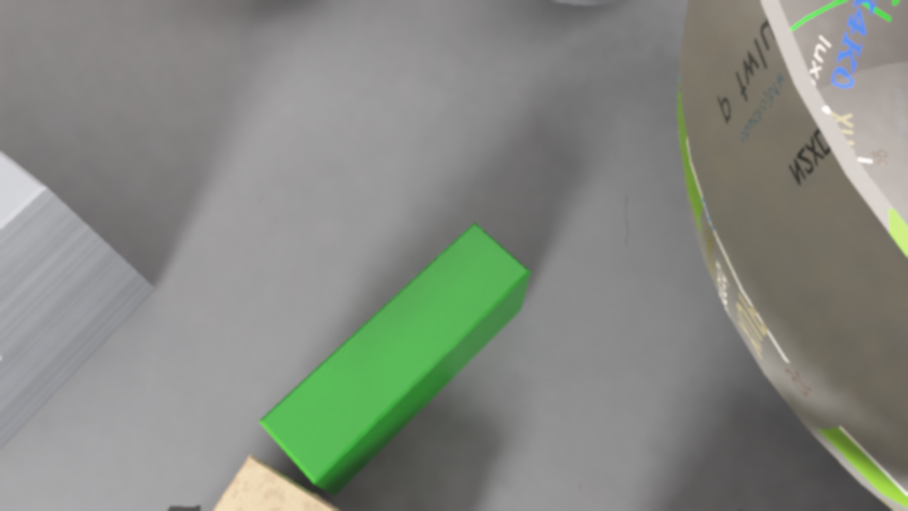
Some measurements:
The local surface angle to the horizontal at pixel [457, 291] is 0°.
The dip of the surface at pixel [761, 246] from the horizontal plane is 86°.
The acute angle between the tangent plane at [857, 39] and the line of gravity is 42°.
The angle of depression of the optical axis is 67°.
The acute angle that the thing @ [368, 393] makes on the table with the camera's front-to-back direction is 45°.
